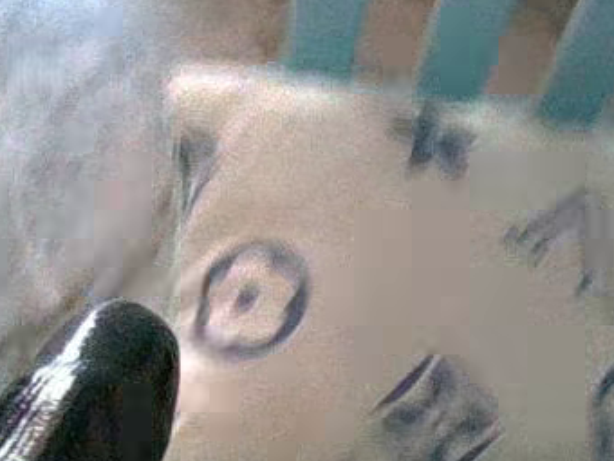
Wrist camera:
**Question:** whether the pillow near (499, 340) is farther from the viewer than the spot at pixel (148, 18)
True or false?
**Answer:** False.

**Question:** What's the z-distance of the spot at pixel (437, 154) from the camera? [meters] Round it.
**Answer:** Approximately 0.39 m.

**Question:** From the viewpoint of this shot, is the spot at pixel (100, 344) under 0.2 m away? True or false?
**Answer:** True.

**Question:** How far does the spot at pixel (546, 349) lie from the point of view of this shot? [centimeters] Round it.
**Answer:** Roughly 34 cm from the viewpoint.

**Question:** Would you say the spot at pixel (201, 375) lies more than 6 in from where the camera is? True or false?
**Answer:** True.

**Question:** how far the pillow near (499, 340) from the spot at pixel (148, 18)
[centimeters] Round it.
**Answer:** 76 cm

